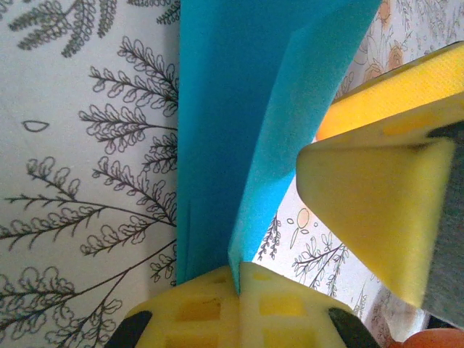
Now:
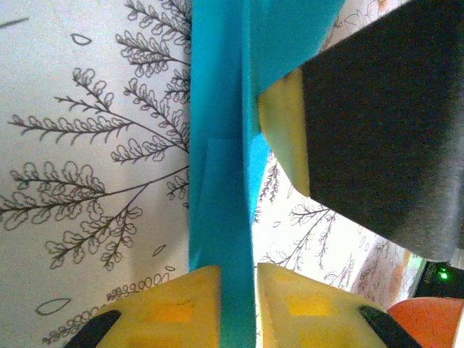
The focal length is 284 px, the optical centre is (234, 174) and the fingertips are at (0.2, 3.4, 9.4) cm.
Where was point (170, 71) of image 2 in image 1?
[148, 140]
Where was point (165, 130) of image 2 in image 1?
[145, 207]
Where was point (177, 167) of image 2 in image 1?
[161, 245]
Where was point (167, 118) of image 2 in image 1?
[147, 193]
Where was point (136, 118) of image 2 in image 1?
[109, 201]
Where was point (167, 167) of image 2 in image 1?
[149, 248]
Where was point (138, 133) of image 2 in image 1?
[112, 217]
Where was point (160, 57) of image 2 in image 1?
[135, 127]
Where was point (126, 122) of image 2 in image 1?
[97, 208]
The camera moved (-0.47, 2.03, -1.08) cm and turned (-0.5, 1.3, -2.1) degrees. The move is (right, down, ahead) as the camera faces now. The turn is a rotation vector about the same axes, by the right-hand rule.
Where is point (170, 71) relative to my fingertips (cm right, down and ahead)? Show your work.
Same point in image 1: (148, 140)
Lens distortion: small
Without the rotation = (148, 140) rotated by (0.5, -1.3, 2.1) degrees = (142, 134)
Parallax in y = 134 - 71 = 63 px
Pixels from centre = 134 - 174 = -40 px
Depth = (focal length * move down - pixels from centre * move ahead) / parallax = (284 * 2.03 - (-40) * (-1.08)) / 63 = (576.52 - 43.2) / 63 = 533.32 / 63 = 8.5 cm
Right of the camera = (x - centre x) * depth / focal length = (170 - 234) * 8.5 / 284 = -1.9 cm
Down from the camera = (y - centre y) * depth / focal length = (71 - 174) * 8.5 / 284 = -3.1 cm
From the fingertips = (right, down, depth) - fingertips = (-1.9, -3.1, 8.5) - (0.2, 3.4, 9.4) = (-2.1, -6.5, -0.9) cm
Would the fingertips close on that exact spot? no
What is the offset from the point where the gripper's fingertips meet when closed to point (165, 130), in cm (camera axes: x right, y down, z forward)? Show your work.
Same point in image 1: (145, 207)
Lens distortion: small
Without the rotation = (145, 207) rotated by (0.5, -1.3, 2.1) degrees = (137, 201)
Parallax in y = 201 - 130 = 71 px
Pixels from centre = 201 - 174 = 27 px
Depth = (focal length * move down - pixels from centre * move ahead) / parallax = (284 * 2.03 - 27 * (-1.08)) / 71 = (576.52 - (-29.16)) / 71 = 605.68 / 71 = 8.5 cm
Right of the camera = (x - centre x) * depth / focal length = (165 - 234) * 8.5 / 284 = -2.1 cm
Down from the camera = (y - centre y) * depth / focal length = (130 - 174) * 8.5 / 284 = -1.3 cm
From the fingertips = (right, down, depth) - fingertips = (-2.1, -1.3, 8.5) - (0.2, 3.4, 9.4) = (-2.3, -4.7, -0.9) cm
Would the fingertips close on that exact spot? no
